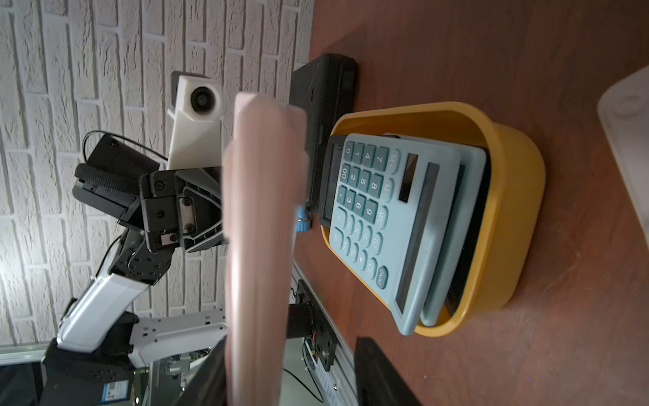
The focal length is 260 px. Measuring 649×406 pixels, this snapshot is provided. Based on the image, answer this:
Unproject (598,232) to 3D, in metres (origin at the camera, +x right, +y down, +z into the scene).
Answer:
(0.160, 0.016, 0.174)

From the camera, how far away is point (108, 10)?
53.3cm

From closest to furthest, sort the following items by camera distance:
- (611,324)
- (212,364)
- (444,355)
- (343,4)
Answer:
(212,364) < (611,324) < (444,355) < (343,4)

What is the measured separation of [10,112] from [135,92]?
25.2cm

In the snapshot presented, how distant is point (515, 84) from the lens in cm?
21.9

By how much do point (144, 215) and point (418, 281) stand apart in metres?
0.251

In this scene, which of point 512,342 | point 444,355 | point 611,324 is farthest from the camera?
point 444,355

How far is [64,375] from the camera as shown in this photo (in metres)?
0.358

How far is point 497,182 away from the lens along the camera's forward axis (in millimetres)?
163

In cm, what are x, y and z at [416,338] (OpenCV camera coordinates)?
(10.0, 13.9, 30.5)

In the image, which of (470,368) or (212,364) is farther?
(470,368)

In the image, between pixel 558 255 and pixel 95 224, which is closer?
pixel 558 255

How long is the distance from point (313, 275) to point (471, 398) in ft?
1.215

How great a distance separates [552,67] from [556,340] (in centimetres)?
17.0

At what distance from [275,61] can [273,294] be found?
0.747 m

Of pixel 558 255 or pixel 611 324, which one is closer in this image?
pixel 611 324

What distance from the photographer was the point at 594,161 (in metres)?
0.177

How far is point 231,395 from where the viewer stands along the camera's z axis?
0.063m

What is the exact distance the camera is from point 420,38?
311mm

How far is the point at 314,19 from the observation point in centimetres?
61.5

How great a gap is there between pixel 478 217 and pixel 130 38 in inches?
29.49

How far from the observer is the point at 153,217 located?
249 mm

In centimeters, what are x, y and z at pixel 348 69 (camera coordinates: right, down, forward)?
(3.4, -19.4, 42.2)
